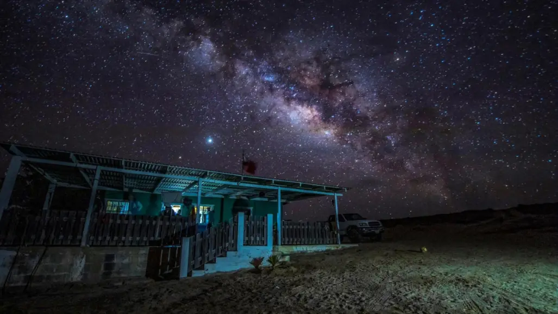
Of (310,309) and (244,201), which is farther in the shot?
(244,201)

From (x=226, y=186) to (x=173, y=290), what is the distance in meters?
9.06

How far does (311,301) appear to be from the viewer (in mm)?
5691

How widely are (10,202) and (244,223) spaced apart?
596 inches

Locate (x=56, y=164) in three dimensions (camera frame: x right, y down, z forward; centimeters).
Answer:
(-862, 27, 999)

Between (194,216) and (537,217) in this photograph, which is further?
(537,217)

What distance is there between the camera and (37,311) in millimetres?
5270

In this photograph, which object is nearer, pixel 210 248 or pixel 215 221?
pixel 210 248

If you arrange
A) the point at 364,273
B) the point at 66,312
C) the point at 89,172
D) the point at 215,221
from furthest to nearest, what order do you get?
the point at 215,221
the point at 89,172
the point at 364,273
the point at 66,312

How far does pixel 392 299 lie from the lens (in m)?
5.70

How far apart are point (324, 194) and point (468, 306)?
12.0 m

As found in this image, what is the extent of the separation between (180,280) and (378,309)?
5.81 m

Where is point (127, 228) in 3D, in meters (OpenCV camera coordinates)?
(-5.83, 2.74, 9.94)

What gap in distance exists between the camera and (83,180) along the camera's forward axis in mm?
15055

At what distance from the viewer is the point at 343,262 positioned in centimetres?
1053

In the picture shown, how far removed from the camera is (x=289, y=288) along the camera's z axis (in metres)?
6.73

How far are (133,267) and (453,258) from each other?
42.2 ft

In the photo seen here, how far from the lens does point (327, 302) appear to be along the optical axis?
556cm

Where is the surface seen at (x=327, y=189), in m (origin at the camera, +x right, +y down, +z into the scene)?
(3.24, 2.13, 17.12)

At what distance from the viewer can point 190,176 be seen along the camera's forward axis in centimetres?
1305

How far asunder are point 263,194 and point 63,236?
1100 centimetres

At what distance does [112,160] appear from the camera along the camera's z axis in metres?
10.9

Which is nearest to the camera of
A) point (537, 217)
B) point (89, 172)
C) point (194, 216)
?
point (89, 172)
